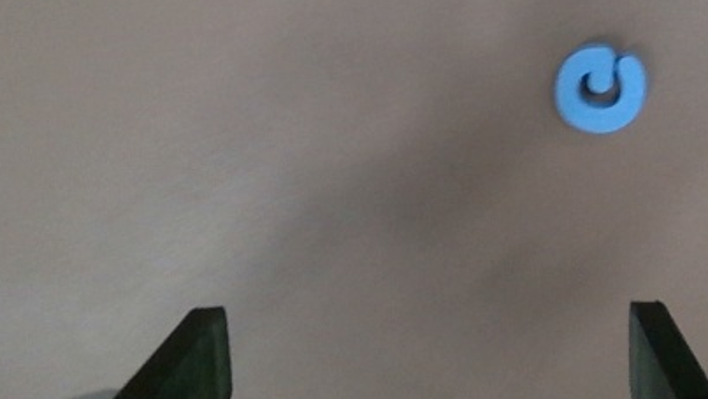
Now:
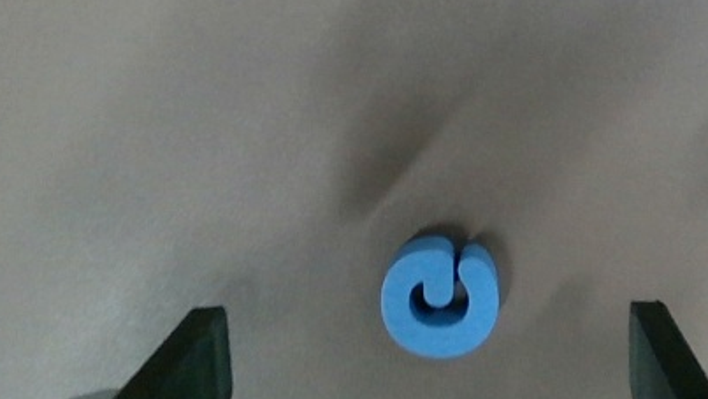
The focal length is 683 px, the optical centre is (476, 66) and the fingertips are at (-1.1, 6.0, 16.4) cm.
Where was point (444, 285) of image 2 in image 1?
[606, 76]
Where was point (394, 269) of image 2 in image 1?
[568, 62]
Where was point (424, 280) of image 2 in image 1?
[590, 71]
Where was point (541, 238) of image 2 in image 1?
[681, 50]
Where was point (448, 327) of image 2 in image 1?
[605, 108]
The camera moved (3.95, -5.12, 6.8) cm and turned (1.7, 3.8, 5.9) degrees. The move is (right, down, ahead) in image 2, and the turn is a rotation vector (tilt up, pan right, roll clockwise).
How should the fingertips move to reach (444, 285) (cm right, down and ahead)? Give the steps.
Match in image 1: (606, 76)
Lens distortion: small
Without the rotation = (606, 76) rotated by (-1.7, -3.8, -5.9) degrees = (561, 85)
Shift in y = 85 − 285 = -200 px
Pixels from centre = 85 − 66 = 19 px
Depth = (focal length × move down − pixels from centre × move ahead) ÷ shift = (683 × (-5.12) − 19 × 6.8) ÷ (-200) = (-3496.96 − 129.2) ÷ (-200) = -3626.16 ÷ (-200) = 18.1 cm
Right of the camera = (x − centre x) × depth ÷ focal length = (444 − 476) × 18.1 ÷ 683 = -0.8 cm
Down from the camera = (y − centre y) × depth ÷ focal length = (285 − 66) × 18.1 ÷ 683 = 5.8 cm
From the fingertips = (right, down, depth) − fingertips = (-0.8, 5.8, 18.1) − (-1.1, 6.0, 16.4) = (0.3, -0.2, 1.7) cm
Would closing now pinch that exact spot? no
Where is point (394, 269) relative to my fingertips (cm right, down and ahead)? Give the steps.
Match in image 1: (568, 62)
Lens distortion: small
Without the rotation = (568, 62) rotated by (-1.7, -3.8, -5.9) degrees = (522, 75)
Shift in y = 75 − 269 = -194 px
Pixels from centre = 75 − 66 = 9 px
Depth = (focal length × move down − pixels from centre × move ahead) ÷ shift = (683 × (-5.12) − 9 × 6.8) ÷ (-194) = (-3496.96 − 61.2) ÷ (-194) = -3558.16 ÷ (-194) = 18.3 cm
Right of the camera = (x − centre x) × depth ÷ focal length = (394 − 476) × 18.3 ÷ 683 = -2.2 cm
Down from the camera = (y − centre y) × depth ÷ focal length = (269 − 66) × 18.3 ÷ 683 = 5.4 cm
From the fingertips = (right, down, depth) − fingertips = (-2.2, 5.4, 18.3) − (-1.1, 6.0, 16.4) = (-1.1, -0.6, 1.9) cm
Would closing now pinch that exact spot? no
